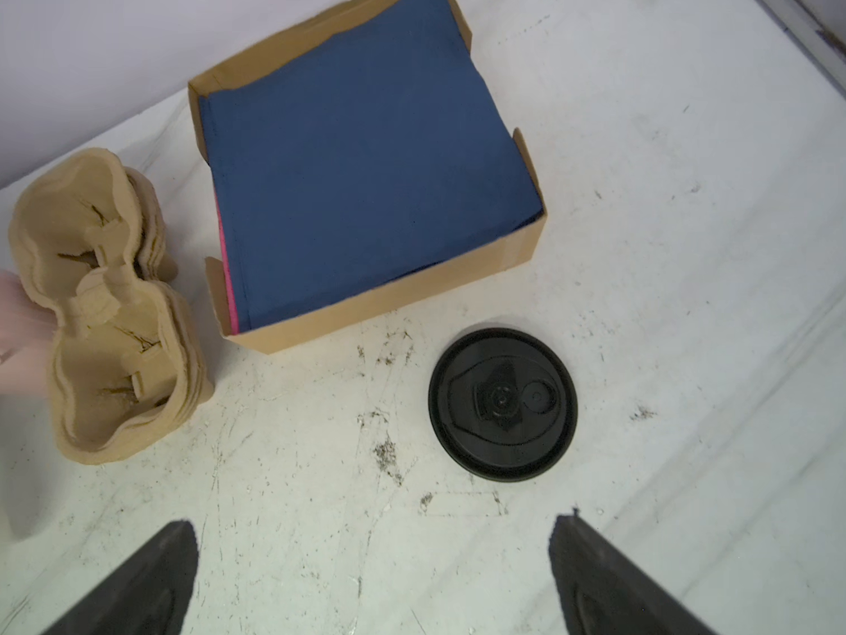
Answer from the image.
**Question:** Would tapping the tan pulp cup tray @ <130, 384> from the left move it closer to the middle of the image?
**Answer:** yes

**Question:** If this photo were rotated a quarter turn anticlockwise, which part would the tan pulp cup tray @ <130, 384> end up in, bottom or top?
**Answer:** bottom

